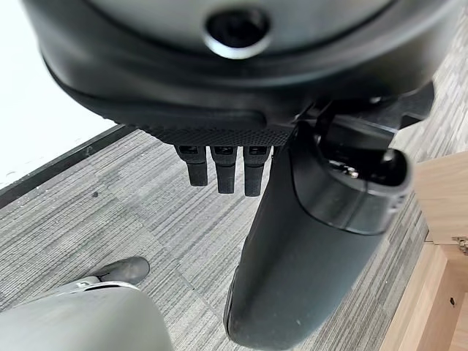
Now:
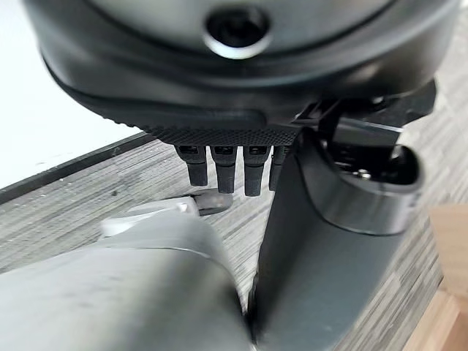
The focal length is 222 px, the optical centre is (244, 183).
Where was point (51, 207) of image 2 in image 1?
[31, 217]
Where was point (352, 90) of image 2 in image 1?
on the gripper
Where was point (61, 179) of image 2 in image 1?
[36, 187]
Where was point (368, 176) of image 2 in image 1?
on the gripper
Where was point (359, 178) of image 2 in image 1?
on the gripper
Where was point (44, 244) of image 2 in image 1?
[32, 256]
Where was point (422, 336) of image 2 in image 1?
[415, 287]
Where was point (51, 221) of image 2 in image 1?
[34, 231]
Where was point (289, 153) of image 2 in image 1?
on the gripper
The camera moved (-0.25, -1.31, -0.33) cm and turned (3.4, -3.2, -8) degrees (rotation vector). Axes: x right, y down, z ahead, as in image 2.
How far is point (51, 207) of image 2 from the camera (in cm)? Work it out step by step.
Same point in image 1: (31, 217)
Lens distortion: small
With the camera's turn undone = (31, 217) rotated by (-3.4, 3.2, 8) degrees = (49, 201)
Shift in y = 201 - 207 = -6 px, too small to triangulate
Estimated depth ≈ 49.0 cm
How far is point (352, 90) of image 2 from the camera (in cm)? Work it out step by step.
Same point in image 1: it moves with the camera, so can't triangulate
Estimated depth ≈ 4.8 cm
